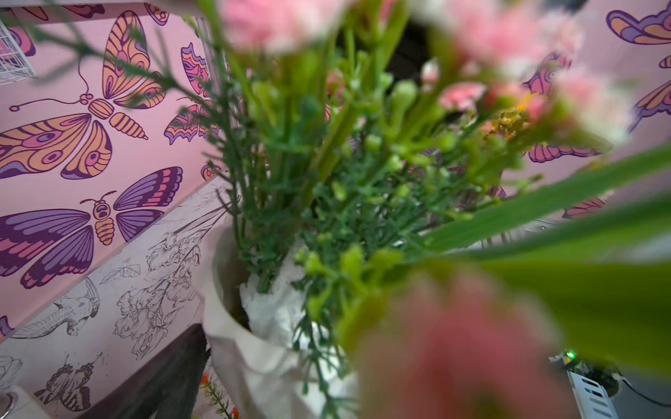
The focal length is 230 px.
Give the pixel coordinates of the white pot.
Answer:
[236, 355]

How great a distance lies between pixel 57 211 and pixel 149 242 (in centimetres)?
14.8

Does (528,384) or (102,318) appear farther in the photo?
(102,318)

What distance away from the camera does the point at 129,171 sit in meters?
0.511

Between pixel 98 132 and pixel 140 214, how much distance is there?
7.21 inches

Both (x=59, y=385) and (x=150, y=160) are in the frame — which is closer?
(x=59, y=385)

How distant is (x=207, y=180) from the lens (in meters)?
0.697

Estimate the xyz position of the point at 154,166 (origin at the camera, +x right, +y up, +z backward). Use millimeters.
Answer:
(-401, 86, -557)

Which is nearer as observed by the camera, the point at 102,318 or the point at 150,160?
the point at 102,318

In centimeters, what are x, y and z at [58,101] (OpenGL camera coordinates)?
(-44.4, 16.3, -39.2)

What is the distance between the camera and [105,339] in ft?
1.212

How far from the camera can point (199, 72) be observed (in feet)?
1.993

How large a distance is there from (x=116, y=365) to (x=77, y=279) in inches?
8.93

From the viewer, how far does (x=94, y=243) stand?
0.482 metres

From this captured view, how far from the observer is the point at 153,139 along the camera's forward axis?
0.542 meters

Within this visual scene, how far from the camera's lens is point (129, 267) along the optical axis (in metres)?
0.466

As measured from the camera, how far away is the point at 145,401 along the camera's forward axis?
0.063m

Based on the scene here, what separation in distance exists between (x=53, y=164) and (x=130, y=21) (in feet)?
0.946
